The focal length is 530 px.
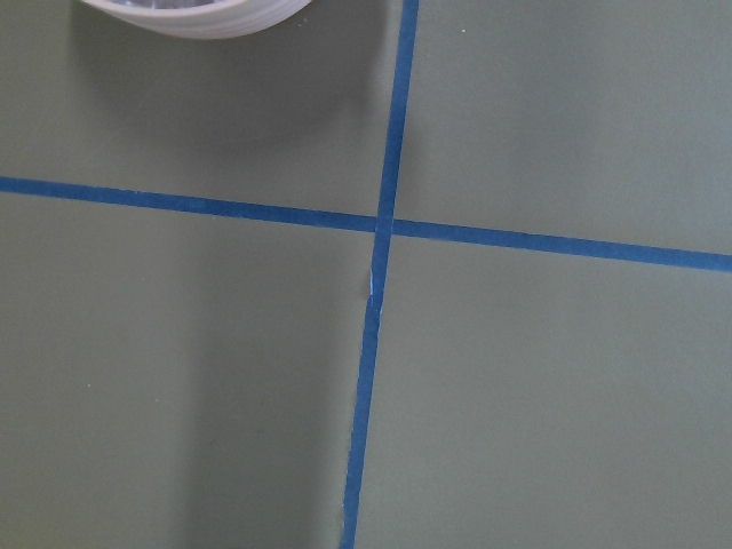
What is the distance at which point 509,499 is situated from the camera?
0.332 m

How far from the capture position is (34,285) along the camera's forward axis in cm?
34.8

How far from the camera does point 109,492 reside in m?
0.347

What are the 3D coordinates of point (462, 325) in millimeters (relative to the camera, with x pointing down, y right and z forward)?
(33, 60, 332)

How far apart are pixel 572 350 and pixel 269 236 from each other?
0.667ft

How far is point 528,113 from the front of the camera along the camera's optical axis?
328 mm

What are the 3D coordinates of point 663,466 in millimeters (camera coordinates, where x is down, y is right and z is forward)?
(120, 183, 326)

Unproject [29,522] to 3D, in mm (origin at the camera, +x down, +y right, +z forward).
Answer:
(166, -225, 350)

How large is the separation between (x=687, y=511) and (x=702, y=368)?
0.089 m

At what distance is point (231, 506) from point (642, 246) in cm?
30.7

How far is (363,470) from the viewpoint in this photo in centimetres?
33.7

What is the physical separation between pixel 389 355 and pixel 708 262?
8.04 inches

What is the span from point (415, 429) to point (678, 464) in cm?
16.3

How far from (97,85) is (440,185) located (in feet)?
0.760

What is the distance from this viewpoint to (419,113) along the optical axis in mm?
331

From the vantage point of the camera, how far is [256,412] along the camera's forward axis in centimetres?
34.0

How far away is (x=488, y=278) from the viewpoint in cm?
33.0

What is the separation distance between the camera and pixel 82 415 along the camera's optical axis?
34.7cm
